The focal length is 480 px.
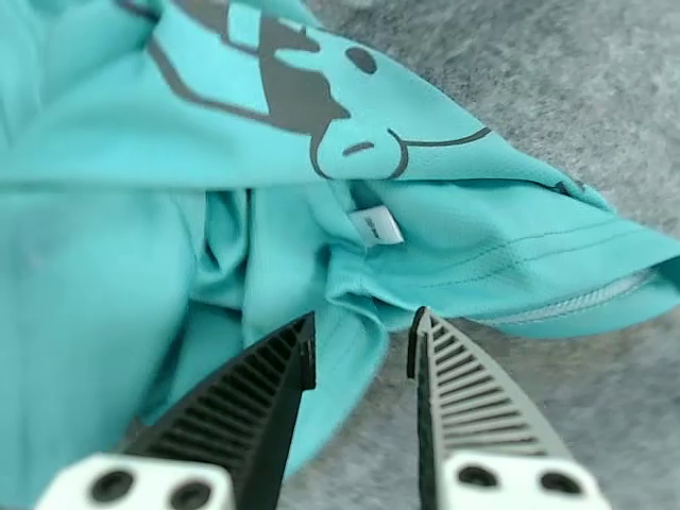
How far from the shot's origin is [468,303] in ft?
0.490

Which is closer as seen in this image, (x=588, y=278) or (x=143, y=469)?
(x=143, y=469)

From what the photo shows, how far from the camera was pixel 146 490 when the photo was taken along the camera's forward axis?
0.070m

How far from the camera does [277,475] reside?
4.01 inches

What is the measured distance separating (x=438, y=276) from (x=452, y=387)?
0.063 meters

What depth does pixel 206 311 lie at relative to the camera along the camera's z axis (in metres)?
0.168

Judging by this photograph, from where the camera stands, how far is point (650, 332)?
176 mm

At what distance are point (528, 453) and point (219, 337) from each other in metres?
0.111

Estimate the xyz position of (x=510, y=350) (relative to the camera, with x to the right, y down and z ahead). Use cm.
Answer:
(6.5, 3.6, 17.6)

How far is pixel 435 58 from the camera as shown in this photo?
17.7cm

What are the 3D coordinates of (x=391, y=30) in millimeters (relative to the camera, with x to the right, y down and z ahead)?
(22, -80, 177)

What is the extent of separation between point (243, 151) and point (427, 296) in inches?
2.91

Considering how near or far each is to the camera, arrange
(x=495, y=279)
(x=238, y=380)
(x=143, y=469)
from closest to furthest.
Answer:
(x=143, y=469) → (x=238, y=380) → (x=495, y=279)

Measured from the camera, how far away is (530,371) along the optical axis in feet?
0.577

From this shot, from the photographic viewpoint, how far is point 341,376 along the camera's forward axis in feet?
0.527

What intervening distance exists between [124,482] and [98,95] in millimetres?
123

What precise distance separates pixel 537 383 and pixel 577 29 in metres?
0.130

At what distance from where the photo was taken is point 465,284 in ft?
0.497

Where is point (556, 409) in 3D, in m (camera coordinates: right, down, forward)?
(0.081, 0.057, 0.176)

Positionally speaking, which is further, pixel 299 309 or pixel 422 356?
pixel 299 309

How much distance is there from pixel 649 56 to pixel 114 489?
211 millimetres

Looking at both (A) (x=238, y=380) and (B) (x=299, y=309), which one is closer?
(A) (x=238, y=380)

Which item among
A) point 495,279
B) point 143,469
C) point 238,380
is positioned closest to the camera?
point 143,469
